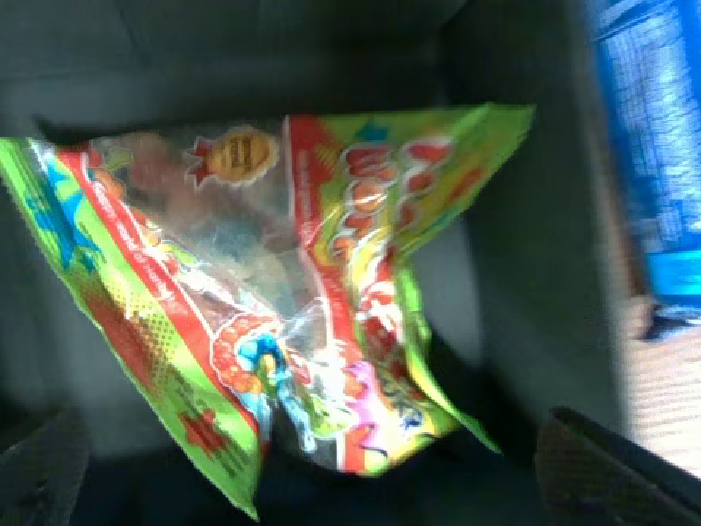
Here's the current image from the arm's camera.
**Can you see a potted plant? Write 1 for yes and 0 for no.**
0

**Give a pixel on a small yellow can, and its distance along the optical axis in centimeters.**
I can't answer that: there isn't a small yellow can in the photo.

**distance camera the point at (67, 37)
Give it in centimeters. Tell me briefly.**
13.4 centimetres.

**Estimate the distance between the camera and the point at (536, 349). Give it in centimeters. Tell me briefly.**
Close to 16.4 centimetres.

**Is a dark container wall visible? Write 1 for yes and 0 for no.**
1

